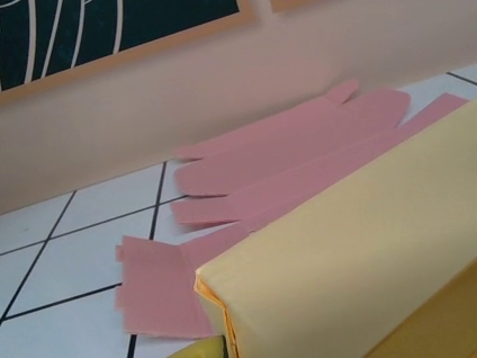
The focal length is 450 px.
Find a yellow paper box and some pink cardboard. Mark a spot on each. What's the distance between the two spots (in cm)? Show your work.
Yellow paper box: pixel (447, 273), depth ~ 7.2 cm
Pink cardboard: pixel (375, 113), depth ~ 39.3 cm
Gap in the image plane ~ 12.0 cm
Depth gap = 39.3 - 7.2 = 32.1 cm
Total distance = sqrt(gap in the image plane**2 + depth gap**2) = sqrt(12.0**2 + 32.1**2) = 34.3 cm
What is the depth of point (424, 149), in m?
0.10
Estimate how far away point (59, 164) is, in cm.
48.9
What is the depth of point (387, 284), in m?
0.07
